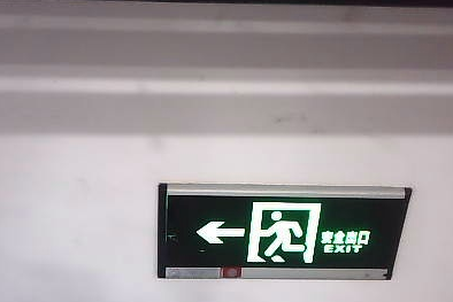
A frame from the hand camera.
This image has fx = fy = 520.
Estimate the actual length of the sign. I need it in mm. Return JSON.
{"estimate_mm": 363}

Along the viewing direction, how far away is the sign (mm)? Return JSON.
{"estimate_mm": 781}

